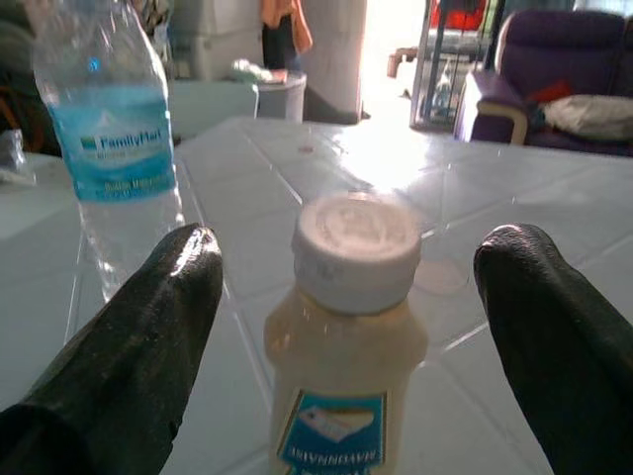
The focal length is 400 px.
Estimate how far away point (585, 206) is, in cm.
44.2
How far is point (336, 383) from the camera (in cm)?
11.1
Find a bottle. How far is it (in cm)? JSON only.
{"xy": [100, 74], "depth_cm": 18.7}
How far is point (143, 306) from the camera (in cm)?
6.6
